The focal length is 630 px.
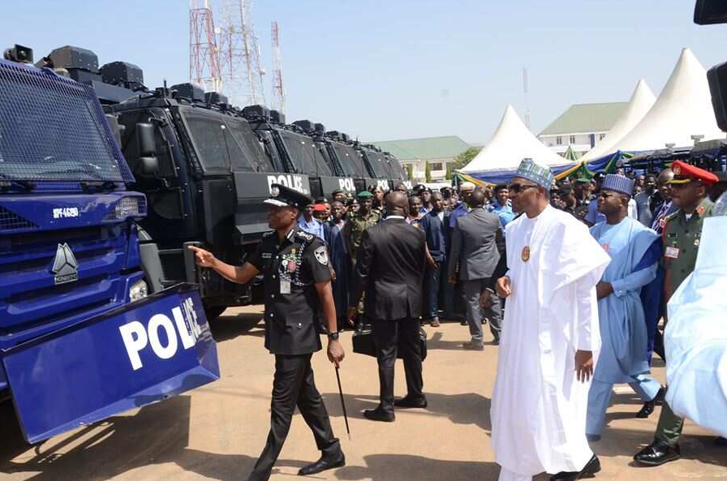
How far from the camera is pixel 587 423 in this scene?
14.2 ft

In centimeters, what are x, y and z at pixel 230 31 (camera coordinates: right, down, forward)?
(-959, -1514, 4528)

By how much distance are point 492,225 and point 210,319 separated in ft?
14.6

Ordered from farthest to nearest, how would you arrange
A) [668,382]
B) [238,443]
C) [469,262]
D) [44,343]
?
[469,262], [238,443], [44,343], [668,382]

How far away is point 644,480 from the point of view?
379cm

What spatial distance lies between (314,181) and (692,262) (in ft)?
26.0

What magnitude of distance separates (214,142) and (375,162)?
1121 centimetres

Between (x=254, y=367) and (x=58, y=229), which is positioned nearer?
(x=58, y=229)

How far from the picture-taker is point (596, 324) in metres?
3.53

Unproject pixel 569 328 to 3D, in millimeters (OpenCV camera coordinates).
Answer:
(1134, 487, 3469)

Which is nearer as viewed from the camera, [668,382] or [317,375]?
[668,382]

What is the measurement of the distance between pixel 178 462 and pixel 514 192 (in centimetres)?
286

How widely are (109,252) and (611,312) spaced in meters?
3.72

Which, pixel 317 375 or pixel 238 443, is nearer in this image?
pixel 238 443

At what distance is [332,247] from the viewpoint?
876cm

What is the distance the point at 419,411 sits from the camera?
5.25 metres

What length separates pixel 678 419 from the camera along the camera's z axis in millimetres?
3952

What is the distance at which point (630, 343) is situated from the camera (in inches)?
174

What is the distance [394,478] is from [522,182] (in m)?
2.00

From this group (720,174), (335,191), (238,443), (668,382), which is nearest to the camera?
(668,382)

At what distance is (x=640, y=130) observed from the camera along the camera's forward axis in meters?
24.7

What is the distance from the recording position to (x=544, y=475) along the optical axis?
13.0ft

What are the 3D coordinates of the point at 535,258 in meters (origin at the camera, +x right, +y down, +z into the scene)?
(0.97, 0.10, 3.54)
